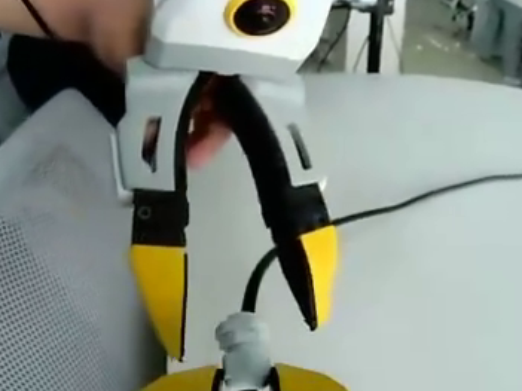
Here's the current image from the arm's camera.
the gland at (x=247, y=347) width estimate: 0.7 inches
